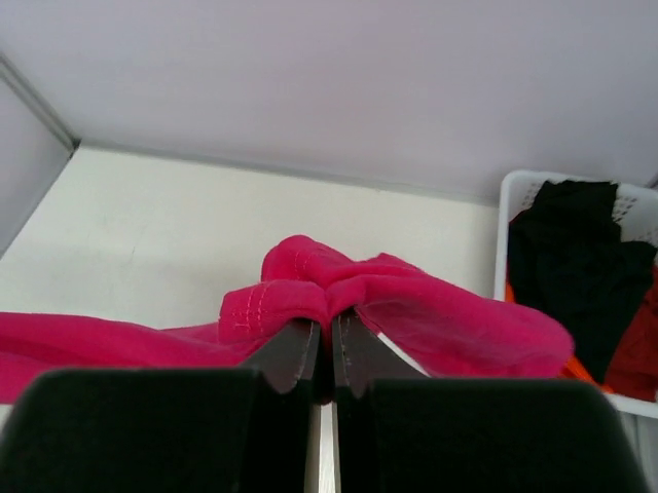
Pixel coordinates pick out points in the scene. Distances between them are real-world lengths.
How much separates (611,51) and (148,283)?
78.2 centimetres

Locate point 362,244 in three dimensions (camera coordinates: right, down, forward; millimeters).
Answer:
(59, -13, 734)

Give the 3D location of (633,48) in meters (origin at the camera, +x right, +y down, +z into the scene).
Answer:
(0.372, -0.249, 0.487)

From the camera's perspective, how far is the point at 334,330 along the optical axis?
0.102 m

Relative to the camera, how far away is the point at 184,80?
699 mm

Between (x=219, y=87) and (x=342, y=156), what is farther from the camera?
(x=342, y=156)

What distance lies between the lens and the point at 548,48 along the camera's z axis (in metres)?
0.510

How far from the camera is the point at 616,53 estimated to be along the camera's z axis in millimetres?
496

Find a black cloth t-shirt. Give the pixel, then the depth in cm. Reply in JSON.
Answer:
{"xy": [576, 267], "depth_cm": 52.3}

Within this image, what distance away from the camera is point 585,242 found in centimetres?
56.5

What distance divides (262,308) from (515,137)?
25.07 inches

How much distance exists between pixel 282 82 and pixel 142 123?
1.170ft

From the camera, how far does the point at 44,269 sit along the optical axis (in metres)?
0.759

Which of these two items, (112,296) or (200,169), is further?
(200,169)

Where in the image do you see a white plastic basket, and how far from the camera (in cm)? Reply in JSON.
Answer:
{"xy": [511, 189], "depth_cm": 65.5}

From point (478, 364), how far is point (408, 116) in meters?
0.558

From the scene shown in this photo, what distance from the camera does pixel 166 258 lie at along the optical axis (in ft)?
2.461

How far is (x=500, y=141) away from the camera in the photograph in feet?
2.146

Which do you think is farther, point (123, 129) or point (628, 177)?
point (123, 129)
